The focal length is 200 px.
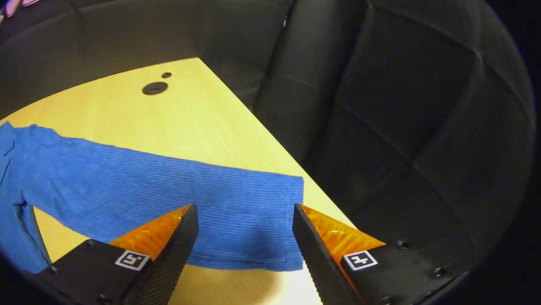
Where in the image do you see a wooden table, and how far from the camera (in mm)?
(170, 119), 243 mm

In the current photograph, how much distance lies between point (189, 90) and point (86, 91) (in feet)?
0.835

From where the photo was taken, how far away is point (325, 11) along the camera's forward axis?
376 mm

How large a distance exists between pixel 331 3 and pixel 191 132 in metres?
0.502

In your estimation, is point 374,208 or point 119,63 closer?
point 119,63

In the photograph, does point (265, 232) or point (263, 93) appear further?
point (263, 93)

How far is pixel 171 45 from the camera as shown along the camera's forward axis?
0.376 metres

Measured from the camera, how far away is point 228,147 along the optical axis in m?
0.223

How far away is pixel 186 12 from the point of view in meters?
0.314

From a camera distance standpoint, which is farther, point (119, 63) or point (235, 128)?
point (119, 63)

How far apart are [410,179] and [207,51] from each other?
0.650m

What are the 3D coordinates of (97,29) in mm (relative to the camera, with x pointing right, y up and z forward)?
(-369, 299, 210)

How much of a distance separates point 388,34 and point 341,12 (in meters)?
0.143

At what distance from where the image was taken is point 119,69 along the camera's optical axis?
1.109 ft

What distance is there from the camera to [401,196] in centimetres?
41.4

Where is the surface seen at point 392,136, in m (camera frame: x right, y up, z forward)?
(0.291, 0.035, 0.398)

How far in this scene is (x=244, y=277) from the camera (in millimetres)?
136

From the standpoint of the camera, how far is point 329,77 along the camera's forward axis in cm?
48.4
